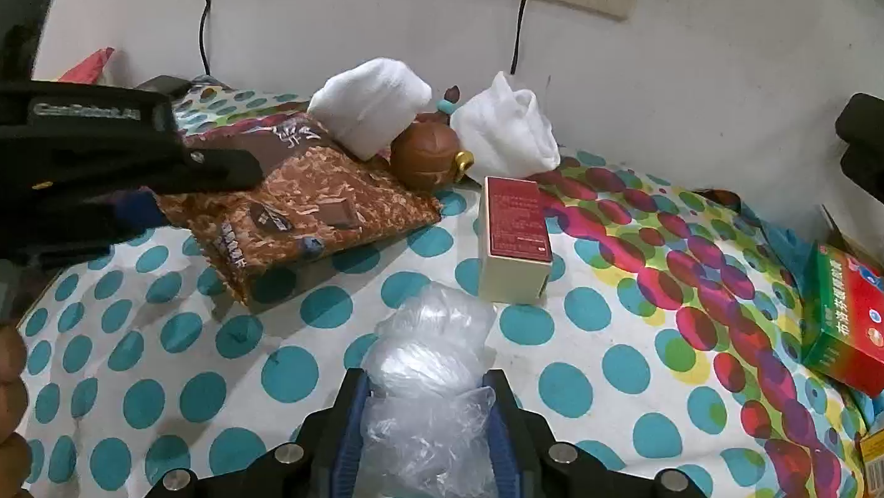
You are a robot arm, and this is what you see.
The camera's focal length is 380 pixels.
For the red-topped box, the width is 3.2 cm.
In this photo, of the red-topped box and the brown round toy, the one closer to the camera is the red-topped box.
